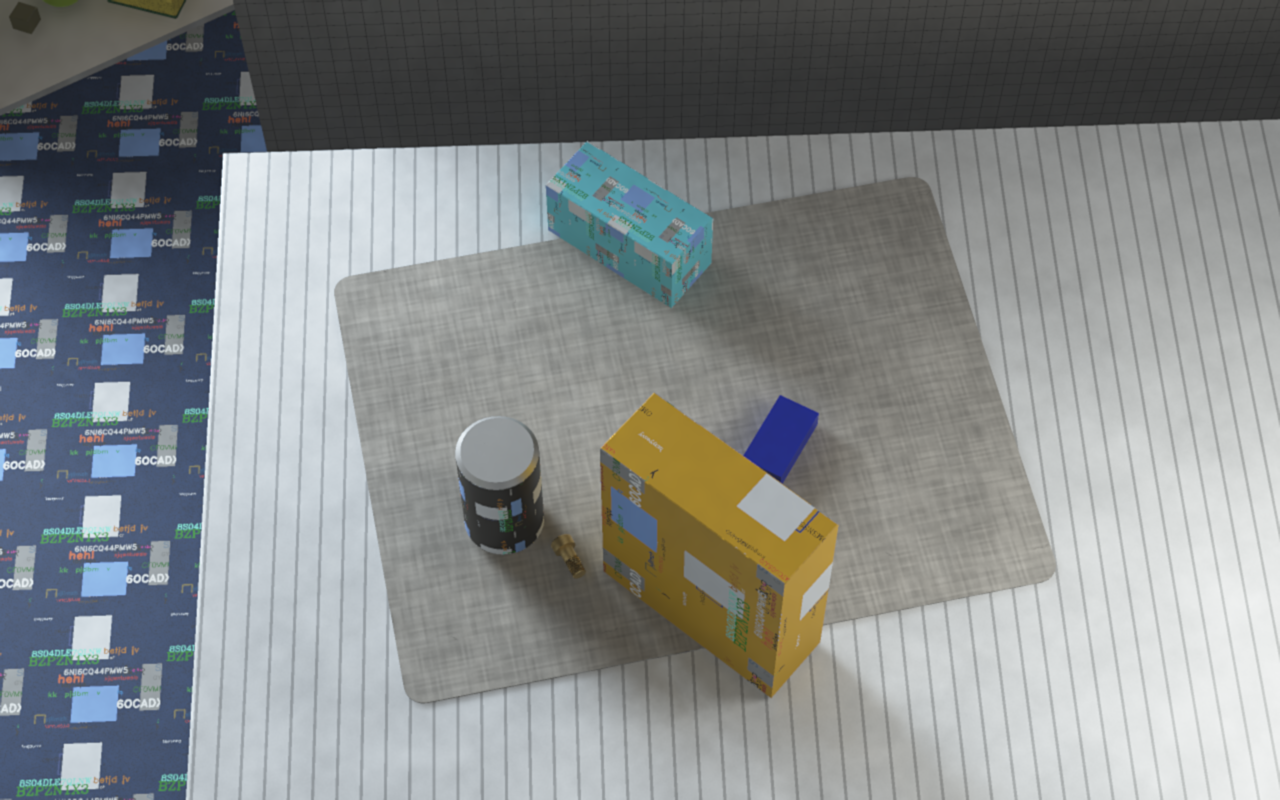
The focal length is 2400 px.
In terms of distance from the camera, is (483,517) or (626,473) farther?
(483,517)

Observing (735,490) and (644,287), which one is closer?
(735,490)

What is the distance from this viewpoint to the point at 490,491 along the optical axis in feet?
6.17

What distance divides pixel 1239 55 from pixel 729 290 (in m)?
0.71

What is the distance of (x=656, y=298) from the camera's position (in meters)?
2.10

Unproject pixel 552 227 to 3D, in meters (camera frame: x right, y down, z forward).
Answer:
(-0.078, -0.153, 2.133)

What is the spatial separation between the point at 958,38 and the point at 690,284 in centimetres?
51.5

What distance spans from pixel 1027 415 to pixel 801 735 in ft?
1.17

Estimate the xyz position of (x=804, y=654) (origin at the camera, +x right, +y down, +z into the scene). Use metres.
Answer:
(0.131, 0.203, 1.919)

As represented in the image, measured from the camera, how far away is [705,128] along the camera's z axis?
8.407ft

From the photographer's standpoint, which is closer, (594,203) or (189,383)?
(594,203)

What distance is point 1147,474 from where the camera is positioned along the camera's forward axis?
202.0 cm

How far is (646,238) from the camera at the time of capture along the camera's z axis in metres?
2.05

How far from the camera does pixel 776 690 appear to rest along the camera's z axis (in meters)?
1.91

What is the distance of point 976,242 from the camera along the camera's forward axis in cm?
213.8

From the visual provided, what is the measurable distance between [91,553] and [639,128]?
3.091 ft

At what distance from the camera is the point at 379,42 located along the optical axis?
95.12 inches

